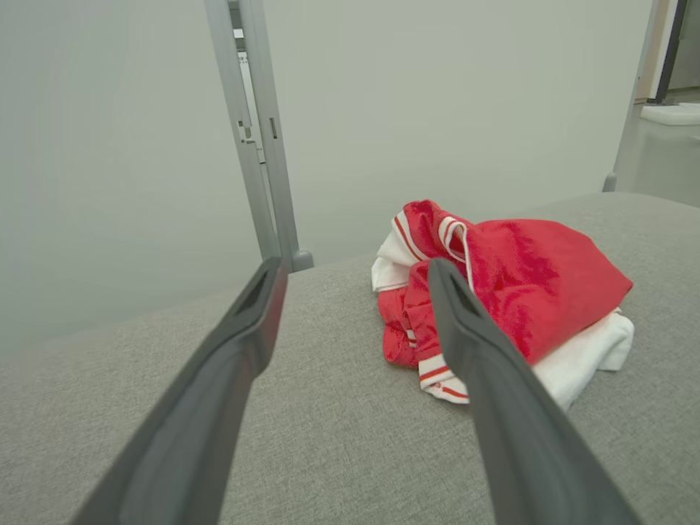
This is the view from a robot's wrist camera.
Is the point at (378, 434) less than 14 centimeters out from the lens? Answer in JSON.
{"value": false}
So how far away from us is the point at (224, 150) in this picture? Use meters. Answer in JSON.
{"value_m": 0.592}
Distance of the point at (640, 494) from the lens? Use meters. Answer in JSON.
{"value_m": 0.183}
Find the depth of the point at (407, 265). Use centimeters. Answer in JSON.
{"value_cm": 31.3}
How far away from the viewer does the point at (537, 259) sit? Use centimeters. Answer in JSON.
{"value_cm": 26.8}
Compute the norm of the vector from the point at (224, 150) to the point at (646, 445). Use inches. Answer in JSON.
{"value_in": 24.5}
